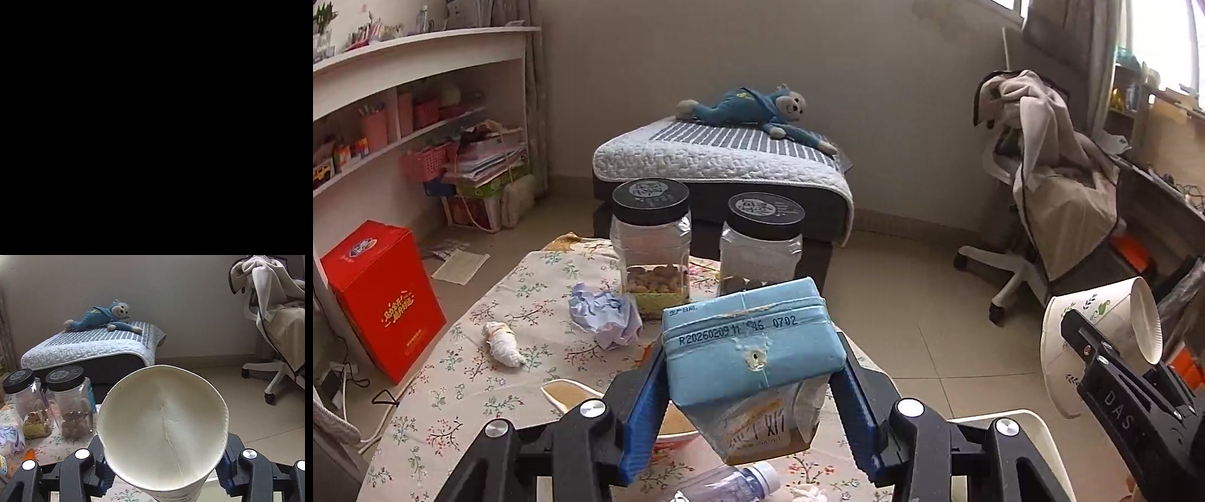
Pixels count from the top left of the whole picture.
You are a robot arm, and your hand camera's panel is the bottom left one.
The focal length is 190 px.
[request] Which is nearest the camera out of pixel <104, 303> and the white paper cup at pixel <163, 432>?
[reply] the white paper cup at pixel <163, 432>
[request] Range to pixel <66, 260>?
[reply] 38.4 in
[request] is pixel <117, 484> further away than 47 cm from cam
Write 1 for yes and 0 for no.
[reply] 0
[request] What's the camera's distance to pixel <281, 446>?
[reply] 24.5 in
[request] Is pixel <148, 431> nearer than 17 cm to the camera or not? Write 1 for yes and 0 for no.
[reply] 1
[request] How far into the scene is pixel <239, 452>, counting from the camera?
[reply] 3.2 in
